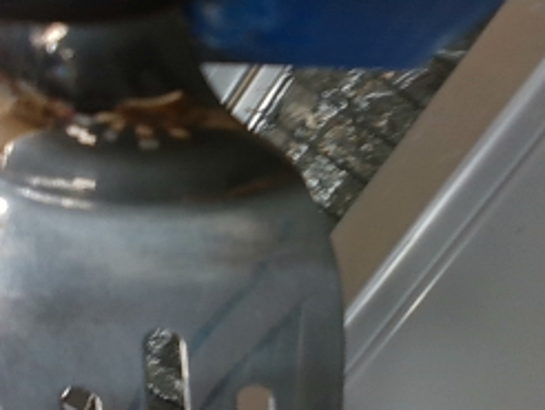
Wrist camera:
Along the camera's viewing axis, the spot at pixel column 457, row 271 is 14.5cm out.
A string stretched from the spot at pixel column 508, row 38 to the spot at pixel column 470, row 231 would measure 4.1cm.
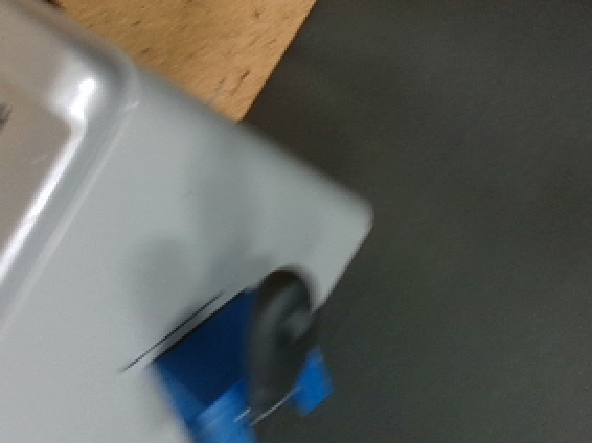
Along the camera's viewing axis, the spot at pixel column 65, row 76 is 17.9cm out.
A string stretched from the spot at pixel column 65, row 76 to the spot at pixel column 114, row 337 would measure 9.7cm.
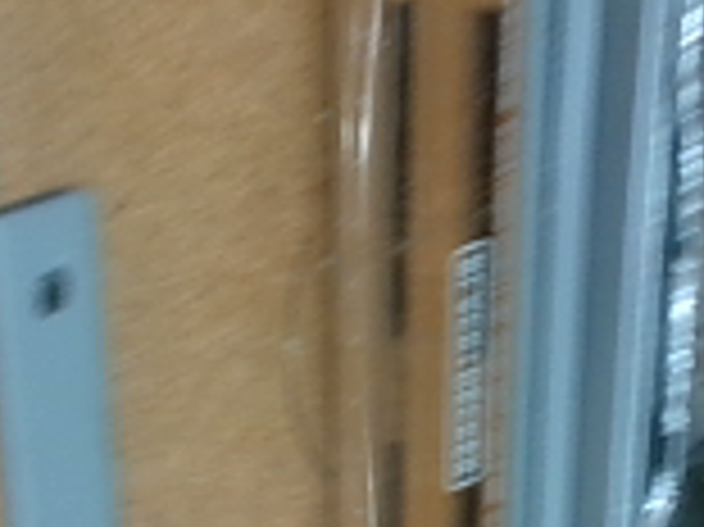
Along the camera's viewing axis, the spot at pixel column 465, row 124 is 34.2cm out.
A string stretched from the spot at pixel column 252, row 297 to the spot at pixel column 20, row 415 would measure 15.2cm.
